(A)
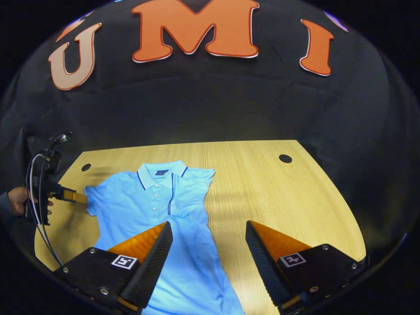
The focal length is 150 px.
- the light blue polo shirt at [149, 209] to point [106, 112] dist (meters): 0.413
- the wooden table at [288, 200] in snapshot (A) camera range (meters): 0.347
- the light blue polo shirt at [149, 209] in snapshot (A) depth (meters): 0.330
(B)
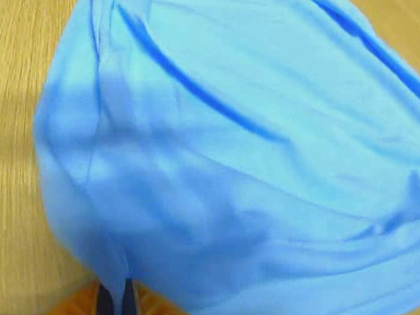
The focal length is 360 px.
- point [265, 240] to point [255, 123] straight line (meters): 0.083
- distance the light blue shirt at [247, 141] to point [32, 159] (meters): 0.130
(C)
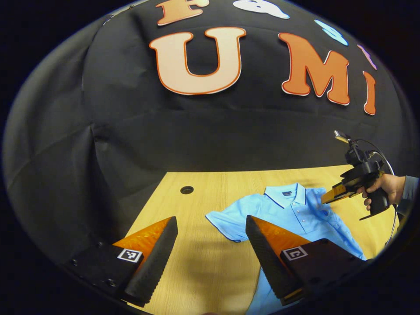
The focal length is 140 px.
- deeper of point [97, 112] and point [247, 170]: point [247, 170]
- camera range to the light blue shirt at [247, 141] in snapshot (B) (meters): 0.212
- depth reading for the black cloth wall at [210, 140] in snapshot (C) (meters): 0.561
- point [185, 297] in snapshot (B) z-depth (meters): 0.155
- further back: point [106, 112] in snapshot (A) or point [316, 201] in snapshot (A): point [106, 112] in snapshot (A)
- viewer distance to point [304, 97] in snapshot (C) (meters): 0.387
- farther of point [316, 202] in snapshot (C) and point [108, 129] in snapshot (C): point [108, 129] in snapshot (C)
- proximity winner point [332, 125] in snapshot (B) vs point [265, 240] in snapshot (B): point [265, 240] in snapshot (B)
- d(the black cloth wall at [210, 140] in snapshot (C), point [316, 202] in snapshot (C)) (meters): 0.500
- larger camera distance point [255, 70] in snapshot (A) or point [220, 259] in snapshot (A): point [255, 70] in snapshot (A)
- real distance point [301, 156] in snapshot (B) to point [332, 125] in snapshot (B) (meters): 0.046
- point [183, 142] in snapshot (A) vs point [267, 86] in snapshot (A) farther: point [183, 142] in snapshot (A)
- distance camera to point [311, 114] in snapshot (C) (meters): 0.421
